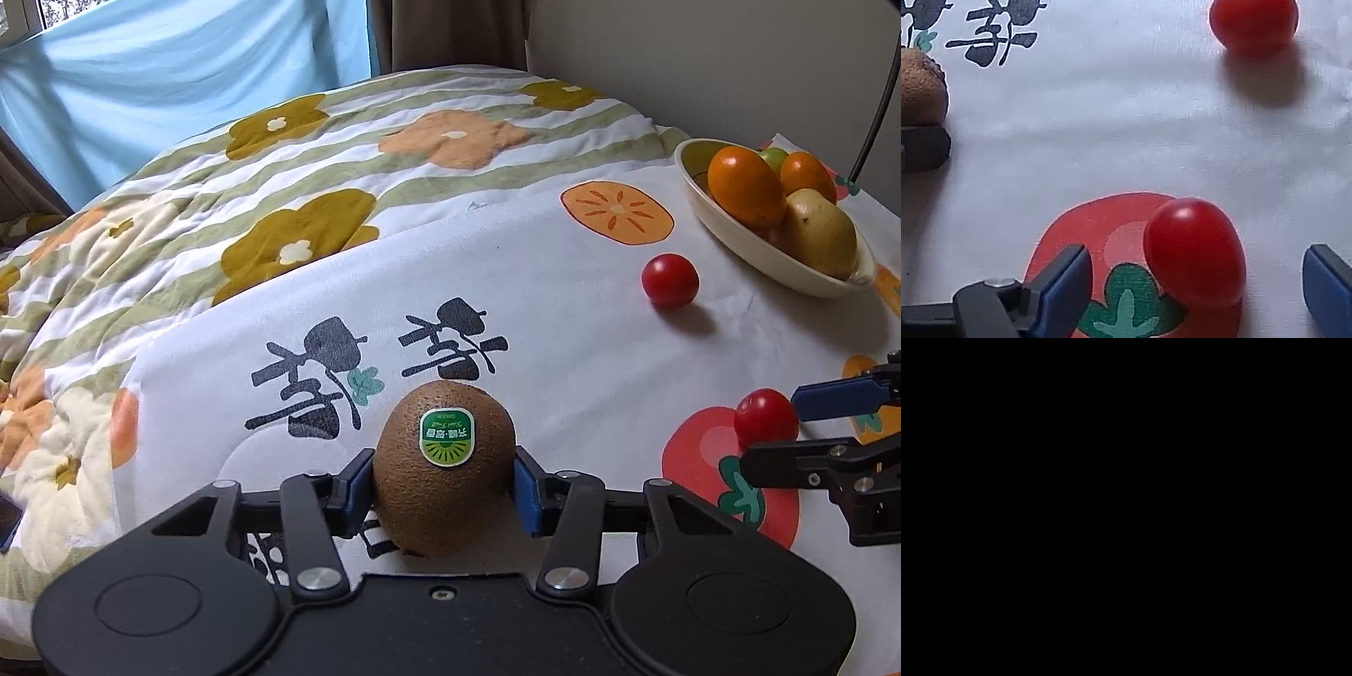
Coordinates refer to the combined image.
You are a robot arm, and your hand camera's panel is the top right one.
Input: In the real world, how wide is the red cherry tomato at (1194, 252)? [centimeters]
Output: Approximately 2.9 cm
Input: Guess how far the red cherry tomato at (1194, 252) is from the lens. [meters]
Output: Approximately 0.159 m
